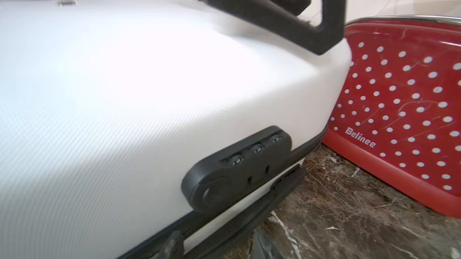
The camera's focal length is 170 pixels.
Along where the gripper points, the separation between its tips and the small white glossy hard-shell suitcase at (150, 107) is 0.012m.
The left-right offset of the small white glossy hard-shell suitcase with respect to the end effector is 0.031m to the left.
In the camera picture, the jaws need to travel toward the small white glossy hard-shell suitcase by going up.
